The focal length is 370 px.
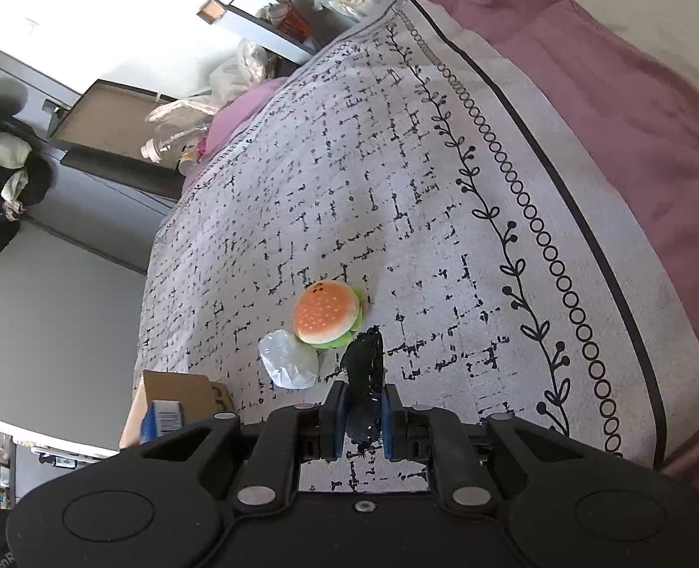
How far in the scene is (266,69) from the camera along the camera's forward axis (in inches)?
29.17

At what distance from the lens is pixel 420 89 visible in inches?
13.25

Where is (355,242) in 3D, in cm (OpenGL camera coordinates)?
(0.5, 3.5, -31.0)

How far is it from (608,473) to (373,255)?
253 mm

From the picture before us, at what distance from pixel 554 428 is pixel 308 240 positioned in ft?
0.881

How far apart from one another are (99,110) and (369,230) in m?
1.059

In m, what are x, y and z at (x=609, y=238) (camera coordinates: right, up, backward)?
(0.154, 0.029, -0.178)

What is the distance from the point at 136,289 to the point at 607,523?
1.959m

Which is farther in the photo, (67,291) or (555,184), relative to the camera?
(67,291)

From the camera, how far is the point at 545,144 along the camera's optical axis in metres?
0.227

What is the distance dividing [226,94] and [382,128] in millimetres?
607

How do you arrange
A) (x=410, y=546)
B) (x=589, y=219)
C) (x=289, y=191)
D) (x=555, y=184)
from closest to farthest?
(x=410, y=546)
(x=589, y=219)
(x=555, y=184)
(x=289, y=191)

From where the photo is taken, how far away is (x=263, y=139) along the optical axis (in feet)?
1.771

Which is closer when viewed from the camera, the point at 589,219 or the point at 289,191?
the point at 589,219

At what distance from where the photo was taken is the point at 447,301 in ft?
0.787

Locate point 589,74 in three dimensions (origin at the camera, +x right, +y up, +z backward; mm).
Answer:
(172, 157, -193)

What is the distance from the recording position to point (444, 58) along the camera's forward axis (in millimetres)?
334

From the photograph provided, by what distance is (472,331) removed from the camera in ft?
0.718

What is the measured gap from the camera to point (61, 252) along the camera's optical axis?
1351 millimetres

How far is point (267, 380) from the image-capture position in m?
0.326

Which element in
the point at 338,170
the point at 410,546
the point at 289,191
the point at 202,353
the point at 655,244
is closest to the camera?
the point at 410,546

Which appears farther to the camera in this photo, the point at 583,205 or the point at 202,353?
the point at 202,353

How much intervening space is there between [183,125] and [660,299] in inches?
40.16
